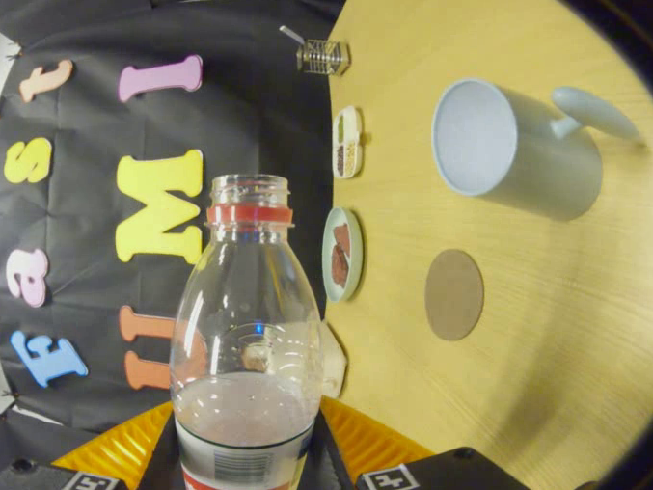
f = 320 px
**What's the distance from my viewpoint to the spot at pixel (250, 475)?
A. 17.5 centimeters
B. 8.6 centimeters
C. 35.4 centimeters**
B.

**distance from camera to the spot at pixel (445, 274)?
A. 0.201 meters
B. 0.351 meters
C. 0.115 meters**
B.

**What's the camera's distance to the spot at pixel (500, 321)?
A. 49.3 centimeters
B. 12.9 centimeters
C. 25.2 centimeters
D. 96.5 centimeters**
C.

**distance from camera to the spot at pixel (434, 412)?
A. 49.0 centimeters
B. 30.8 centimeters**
B.

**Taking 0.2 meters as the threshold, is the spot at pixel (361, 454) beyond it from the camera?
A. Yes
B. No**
B.

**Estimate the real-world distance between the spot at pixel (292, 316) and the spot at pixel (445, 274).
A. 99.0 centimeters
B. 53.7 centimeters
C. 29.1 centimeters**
C.

